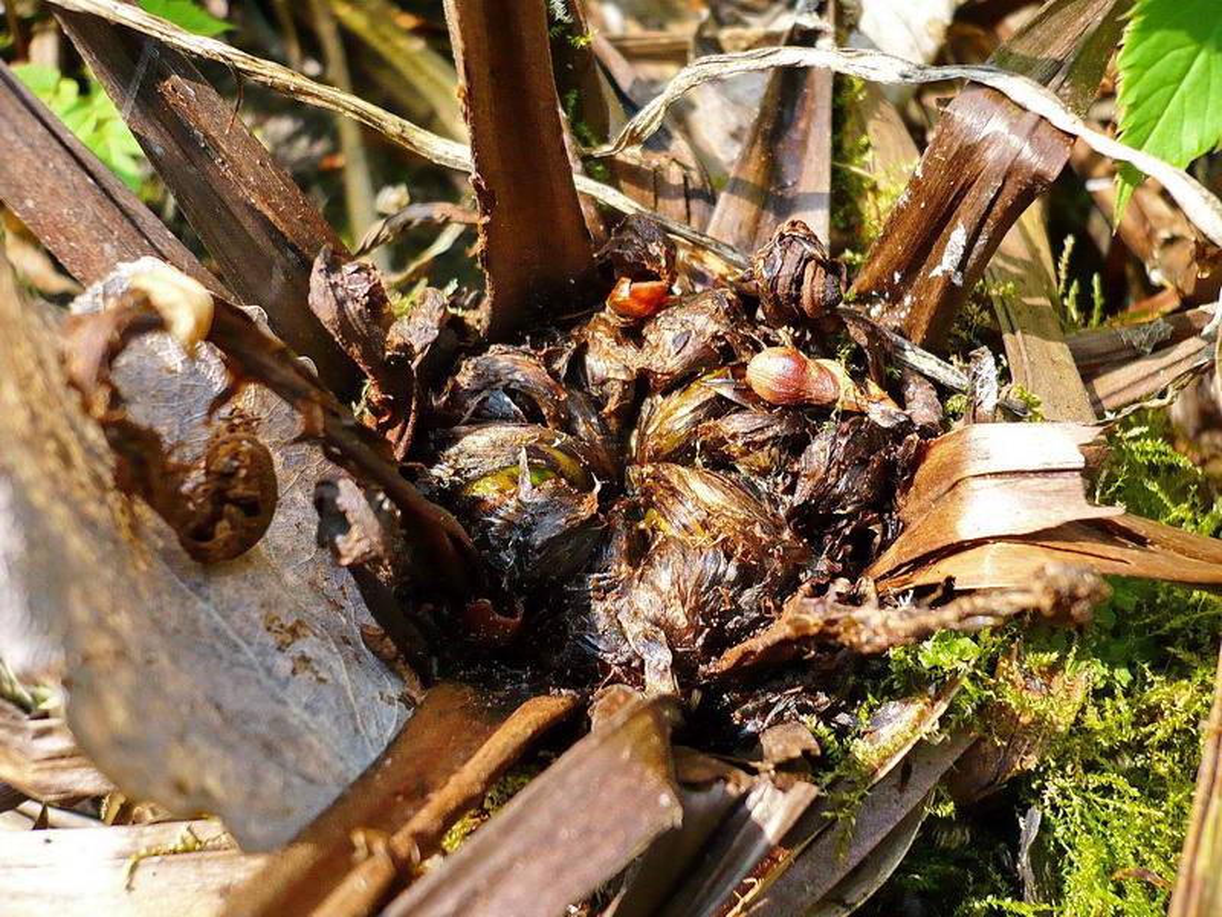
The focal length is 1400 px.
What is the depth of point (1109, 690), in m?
0.216
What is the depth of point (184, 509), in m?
0.184
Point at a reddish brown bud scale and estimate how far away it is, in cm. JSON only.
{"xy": [792, 378], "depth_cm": 22.0}
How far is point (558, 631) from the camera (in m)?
0.217
